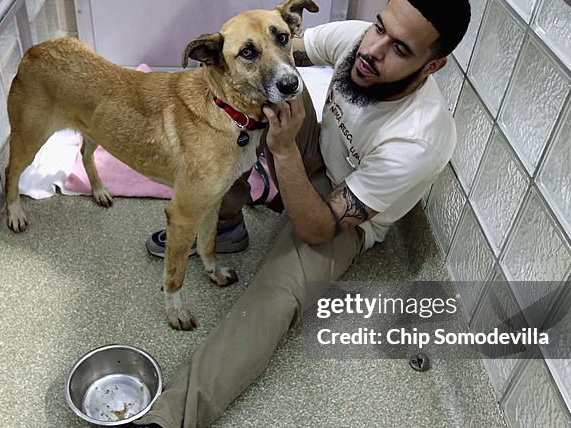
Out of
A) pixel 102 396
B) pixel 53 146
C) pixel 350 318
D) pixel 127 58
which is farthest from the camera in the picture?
pixel 127 58

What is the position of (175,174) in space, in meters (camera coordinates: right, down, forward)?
(-0.29, -0.10, 1.53)

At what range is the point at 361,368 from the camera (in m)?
1.64

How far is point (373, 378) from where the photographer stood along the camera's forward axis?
1.62 metres

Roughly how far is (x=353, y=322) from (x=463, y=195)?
0.47 meters

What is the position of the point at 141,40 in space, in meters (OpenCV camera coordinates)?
(-0.68, -0.82, 2.73)

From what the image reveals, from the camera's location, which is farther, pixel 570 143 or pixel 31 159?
pixel 31 159

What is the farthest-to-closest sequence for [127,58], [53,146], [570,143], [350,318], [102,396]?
[127,58] → [53,146] → [350,318] → [102,396] → [570,143]

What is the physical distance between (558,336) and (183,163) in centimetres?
90

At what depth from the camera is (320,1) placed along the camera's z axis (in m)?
2.74

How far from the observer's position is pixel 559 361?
127cm

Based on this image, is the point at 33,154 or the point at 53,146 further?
the point at 53,146

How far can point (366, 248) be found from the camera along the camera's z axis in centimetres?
180

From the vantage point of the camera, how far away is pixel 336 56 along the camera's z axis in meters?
1.79

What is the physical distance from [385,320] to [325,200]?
0.47m

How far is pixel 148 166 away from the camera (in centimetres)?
162

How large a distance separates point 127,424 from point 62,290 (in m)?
0.54

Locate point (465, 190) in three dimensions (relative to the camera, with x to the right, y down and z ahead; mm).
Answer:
(478, -64, 1696)

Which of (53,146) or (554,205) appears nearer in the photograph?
(554,205)

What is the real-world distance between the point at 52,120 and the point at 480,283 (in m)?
1.27

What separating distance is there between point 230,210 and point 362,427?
742 millimetres

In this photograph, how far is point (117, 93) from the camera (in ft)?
5.15

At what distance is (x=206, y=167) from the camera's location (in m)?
1.45
